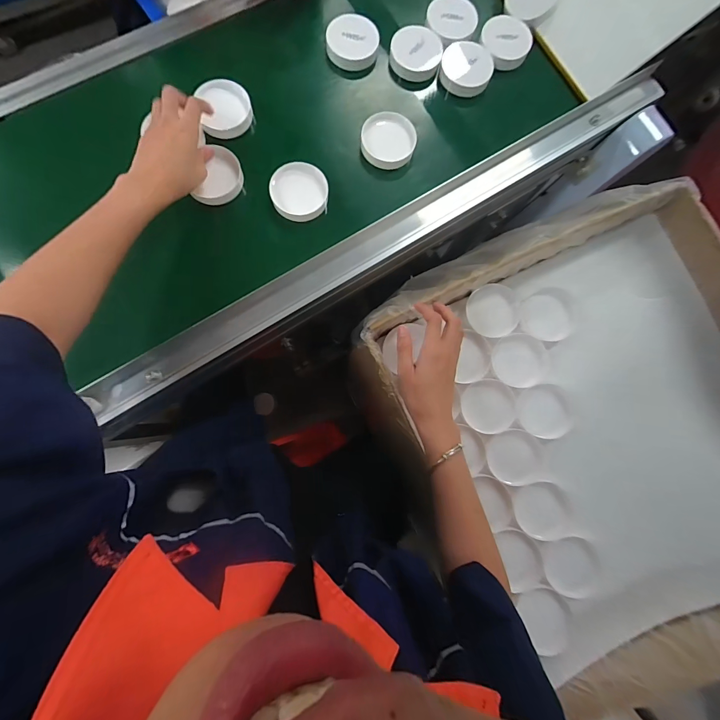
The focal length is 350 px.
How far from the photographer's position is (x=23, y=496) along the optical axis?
20.5 centimetres

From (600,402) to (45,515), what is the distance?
73.0cm

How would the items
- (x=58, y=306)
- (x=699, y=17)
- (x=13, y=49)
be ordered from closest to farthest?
1. (x=58, y=306)
2. (x=699, y=17)
3. (x=13, y=49)

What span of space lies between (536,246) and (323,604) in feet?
1.48

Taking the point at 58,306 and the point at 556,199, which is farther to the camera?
the point at 556,199

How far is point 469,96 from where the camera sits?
0.53 m

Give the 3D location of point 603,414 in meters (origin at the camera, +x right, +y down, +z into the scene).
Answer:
(0.423, 0.095, 0.606)

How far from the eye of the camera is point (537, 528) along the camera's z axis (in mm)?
470

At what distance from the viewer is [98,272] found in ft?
1.17

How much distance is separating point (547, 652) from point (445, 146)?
709mm

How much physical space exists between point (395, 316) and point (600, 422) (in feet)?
1.43

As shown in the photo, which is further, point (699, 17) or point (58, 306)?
point (699, 17)

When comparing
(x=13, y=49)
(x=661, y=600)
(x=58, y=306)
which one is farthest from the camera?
(x=13, y=49)

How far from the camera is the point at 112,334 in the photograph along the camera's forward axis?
45.6cm

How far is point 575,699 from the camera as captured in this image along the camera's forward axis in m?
0.43

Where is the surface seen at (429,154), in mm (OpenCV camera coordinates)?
(101, -299, 508)

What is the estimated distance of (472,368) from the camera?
1.654 ft

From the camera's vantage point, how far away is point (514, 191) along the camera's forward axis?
547 mm

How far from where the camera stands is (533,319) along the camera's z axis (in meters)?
0.50

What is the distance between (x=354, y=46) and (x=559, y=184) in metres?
0.42

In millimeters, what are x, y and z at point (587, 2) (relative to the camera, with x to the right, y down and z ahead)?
(343, -539, 526)

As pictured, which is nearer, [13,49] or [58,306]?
[58,306]

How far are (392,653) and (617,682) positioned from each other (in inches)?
16.35
